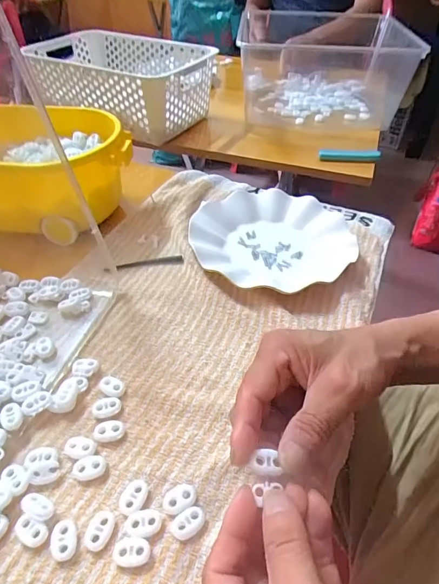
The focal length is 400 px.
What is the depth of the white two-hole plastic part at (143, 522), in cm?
25.5
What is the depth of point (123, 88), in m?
0.679
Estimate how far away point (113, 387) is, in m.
0.325
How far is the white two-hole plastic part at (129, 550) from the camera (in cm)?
24.5
